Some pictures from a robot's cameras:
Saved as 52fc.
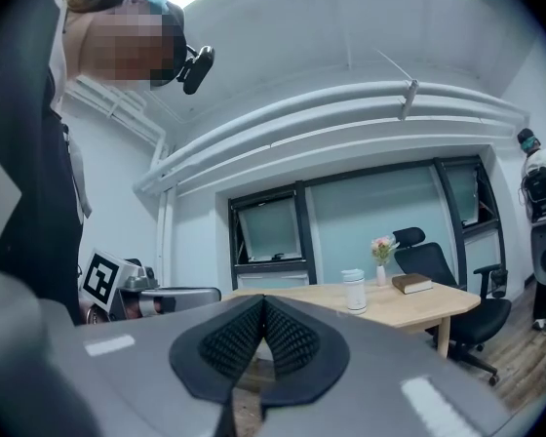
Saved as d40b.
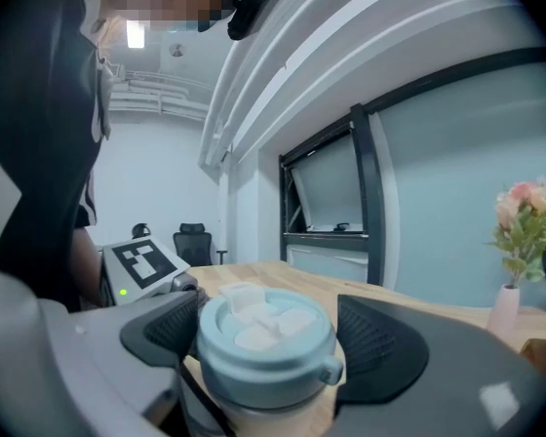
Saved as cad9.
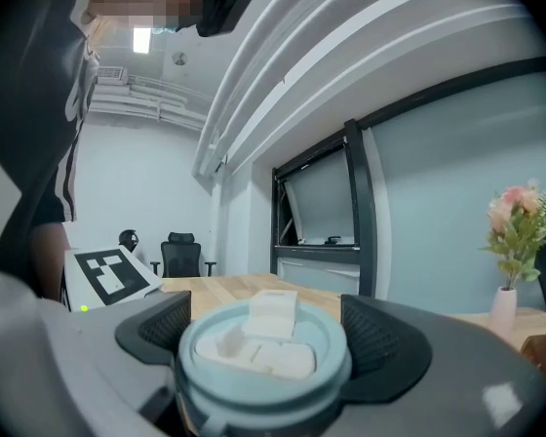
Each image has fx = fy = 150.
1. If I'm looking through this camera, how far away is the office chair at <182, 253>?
About 1.70 m.
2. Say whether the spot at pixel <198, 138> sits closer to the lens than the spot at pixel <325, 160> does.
Nope.
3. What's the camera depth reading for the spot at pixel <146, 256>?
About 1.55 m.
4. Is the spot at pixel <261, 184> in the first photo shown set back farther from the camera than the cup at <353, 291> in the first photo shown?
Yep.
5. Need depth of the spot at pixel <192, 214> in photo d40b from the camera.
About 2.01 m.
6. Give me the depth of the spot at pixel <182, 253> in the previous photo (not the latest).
About 1.72 m.
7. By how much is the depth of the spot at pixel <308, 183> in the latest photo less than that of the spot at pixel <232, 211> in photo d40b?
0.58 m.
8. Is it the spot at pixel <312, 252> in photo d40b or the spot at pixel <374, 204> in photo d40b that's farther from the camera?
The spot at pixel <312, 252> in photo d40b.
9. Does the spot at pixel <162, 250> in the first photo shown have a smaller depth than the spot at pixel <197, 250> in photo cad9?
Yep.
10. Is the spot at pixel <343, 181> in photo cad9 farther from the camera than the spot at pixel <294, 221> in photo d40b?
Nope.
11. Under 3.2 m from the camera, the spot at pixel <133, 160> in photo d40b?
Yep.
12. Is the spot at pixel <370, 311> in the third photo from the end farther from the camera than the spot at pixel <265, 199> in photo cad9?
Nope.
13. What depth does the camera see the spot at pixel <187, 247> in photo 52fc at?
About 1.62 m.
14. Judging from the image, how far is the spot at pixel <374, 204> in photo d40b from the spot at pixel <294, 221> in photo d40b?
About 0.88 m.
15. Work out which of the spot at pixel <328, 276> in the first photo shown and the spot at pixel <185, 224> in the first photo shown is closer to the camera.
The spot at pixel <328, 276> in the first photo shown.
